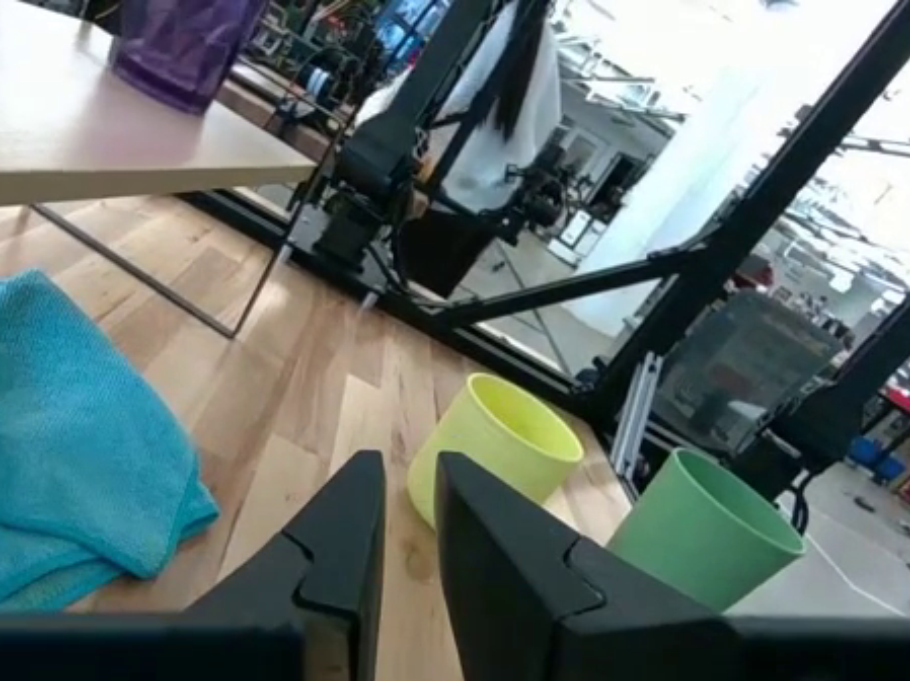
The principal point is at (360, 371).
Question: Give me the position of the yellow mug, taking the gripper's closed fingertip point as the reference, in inches along the camera axes (x right, y down, z forward).
Answer: (2.5, 0.3, 11.1)

Question: Describe the green cup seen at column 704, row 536's position with the gripper's fingertips as the reference point: three values x, y, z in inches, camera axes x right, y down, z forward.
Answer: (7.2, 2.9, 10.0)

Question: Roughly where is the purple tumbler relative to the camera, in inches? Use x right, y down, z forward for the axes and give x, y, z.
Answer: (-3.7, -7.2, 14.0)

